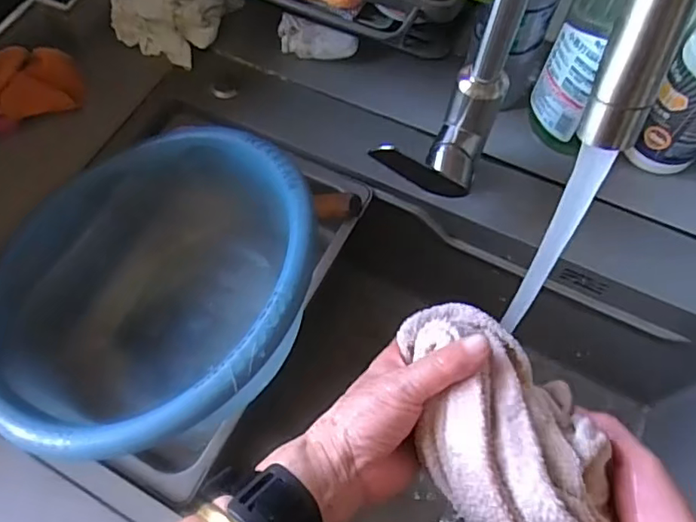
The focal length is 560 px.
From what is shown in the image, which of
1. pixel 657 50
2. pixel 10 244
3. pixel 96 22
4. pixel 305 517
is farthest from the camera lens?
pixel 96 22

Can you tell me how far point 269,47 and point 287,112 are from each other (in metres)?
0.087

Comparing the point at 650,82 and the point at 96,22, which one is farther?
the point at 96,22

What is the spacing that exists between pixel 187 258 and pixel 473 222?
0.976 ft

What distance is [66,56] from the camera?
0.607 m

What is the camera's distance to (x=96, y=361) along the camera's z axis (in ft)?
1.761

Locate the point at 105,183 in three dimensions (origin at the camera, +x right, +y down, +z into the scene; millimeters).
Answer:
(-246, -78, 553)

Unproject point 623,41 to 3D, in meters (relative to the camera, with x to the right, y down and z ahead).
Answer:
(0.102, -0.082, 0.217)

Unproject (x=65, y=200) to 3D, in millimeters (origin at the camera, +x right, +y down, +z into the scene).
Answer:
(-275, -59, 531)

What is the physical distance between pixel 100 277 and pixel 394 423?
380 mm

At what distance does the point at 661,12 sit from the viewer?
0.206 m

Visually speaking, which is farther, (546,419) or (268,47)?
(268,47)

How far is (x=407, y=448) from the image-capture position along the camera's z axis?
335mm

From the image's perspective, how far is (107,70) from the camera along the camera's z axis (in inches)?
25.62

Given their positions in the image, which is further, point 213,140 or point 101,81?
point 101,81

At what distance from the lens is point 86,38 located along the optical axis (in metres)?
0.634

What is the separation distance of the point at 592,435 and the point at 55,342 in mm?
464

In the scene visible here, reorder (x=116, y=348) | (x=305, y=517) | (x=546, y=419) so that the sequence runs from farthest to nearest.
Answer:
(x=116, y=348) → (x=546, y=419) → (x=305, y=517)

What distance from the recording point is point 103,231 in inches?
22.11

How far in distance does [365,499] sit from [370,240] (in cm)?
45.8

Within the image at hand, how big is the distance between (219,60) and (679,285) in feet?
1.731

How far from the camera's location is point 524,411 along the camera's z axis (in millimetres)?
317

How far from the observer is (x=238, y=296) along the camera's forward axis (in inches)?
22.02
